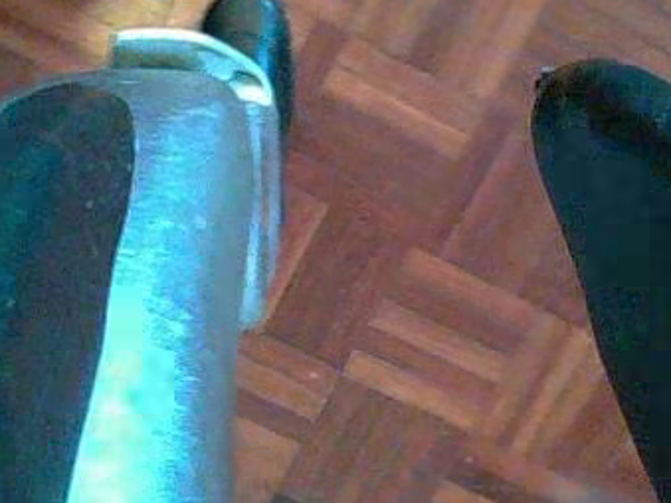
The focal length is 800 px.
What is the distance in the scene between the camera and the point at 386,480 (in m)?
0.740

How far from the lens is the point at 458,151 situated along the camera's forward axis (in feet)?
2.095

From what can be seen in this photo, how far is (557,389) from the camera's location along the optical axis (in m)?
0.707

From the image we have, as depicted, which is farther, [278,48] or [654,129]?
[278,48]

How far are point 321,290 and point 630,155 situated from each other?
1.965 feet

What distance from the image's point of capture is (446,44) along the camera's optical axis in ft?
2.012

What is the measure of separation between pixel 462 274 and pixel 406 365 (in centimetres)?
9.4

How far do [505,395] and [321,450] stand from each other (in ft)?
0.555

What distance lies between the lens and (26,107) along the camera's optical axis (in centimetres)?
8.4

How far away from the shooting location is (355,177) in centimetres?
64.4

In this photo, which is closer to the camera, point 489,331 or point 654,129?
point 654,129

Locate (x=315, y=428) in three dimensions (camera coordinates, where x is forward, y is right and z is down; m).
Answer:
(0.717, -0.018, 0.155)

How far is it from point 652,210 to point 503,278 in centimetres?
60.7

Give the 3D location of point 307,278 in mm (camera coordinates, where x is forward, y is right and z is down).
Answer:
(671, -23, 22)

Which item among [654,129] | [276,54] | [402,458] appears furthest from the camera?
[402,458]

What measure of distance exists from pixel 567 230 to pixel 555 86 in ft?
0.058

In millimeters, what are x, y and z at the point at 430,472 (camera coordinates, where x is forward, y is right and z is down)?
(736, 85, 197)

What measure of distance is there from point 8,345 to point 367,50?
0.577 meters

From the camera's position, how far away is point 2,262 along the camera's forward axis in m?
0.062

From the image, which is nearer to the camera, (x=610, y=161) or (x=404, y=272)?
(x=610, y=161)

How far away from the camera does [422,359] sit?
0.696 metres

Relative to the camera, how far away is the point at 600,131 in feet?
0.274

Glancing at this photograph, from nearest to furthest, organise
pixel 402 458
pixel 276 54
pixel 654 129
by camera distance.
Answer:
pixel 654 129, pixel 276 54, pixel 402 458
